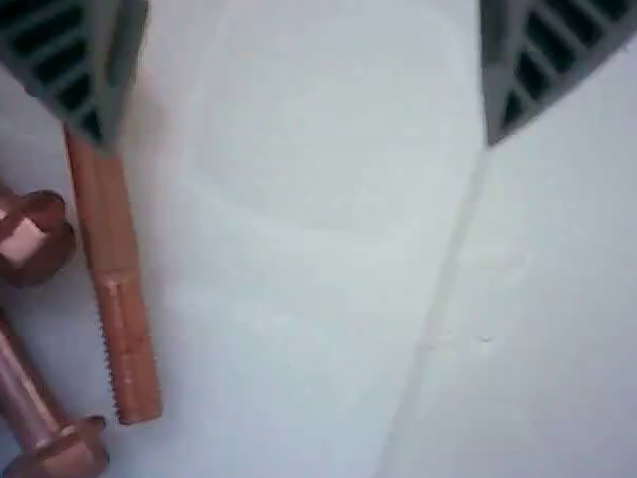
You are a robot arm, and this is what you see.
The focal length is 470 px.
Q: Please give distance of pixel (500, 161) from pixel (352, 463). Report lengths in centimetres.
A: 11.4 cm
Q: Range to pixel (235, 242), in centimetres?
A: 15.3 cm
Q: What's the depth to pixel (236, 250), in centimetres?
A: 15.3 cm
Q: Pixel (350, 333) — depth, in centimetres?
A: 15.9 cm
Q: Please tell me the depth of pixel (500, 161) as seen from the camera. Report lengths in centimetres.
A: 16.6 cm
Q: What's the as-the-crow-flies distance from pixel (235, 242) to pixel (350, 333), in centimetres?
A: 4.9 cm
